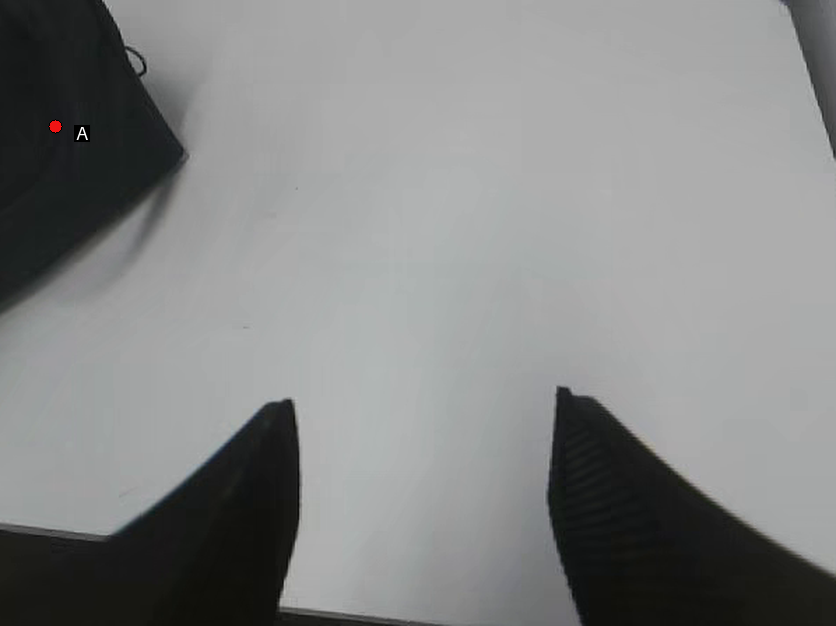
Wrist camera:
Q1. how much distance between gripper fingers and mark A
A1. About 0.387 meters.

